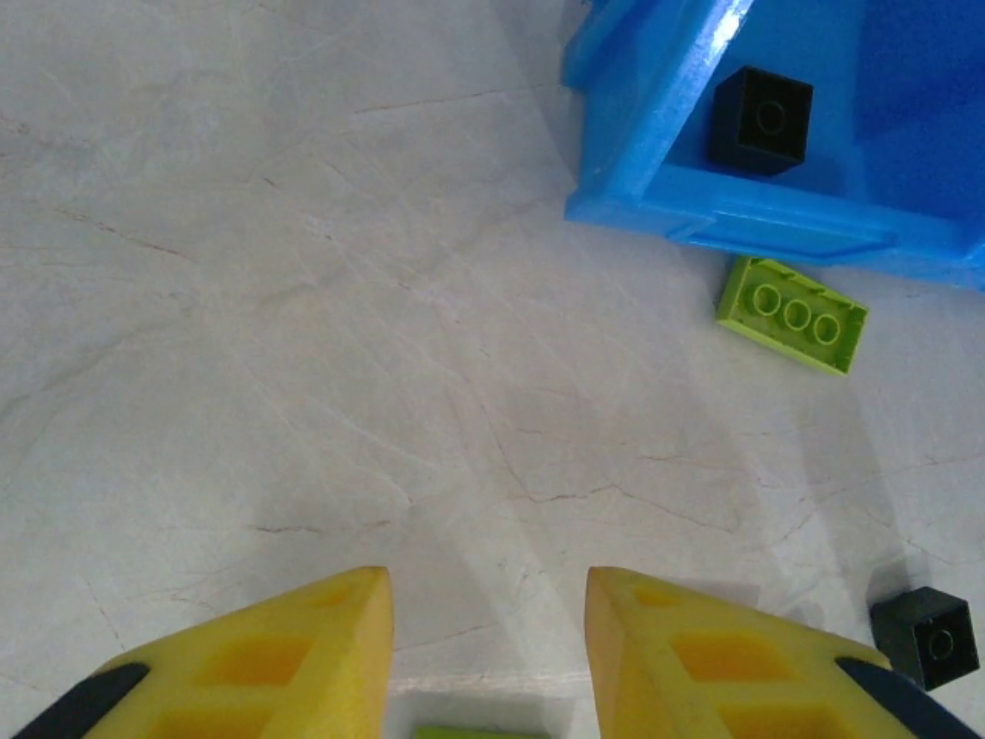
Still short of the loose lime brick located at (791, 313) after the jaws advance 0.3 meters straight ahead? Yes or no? No.
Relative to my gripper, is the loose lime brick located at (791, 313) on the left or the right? right
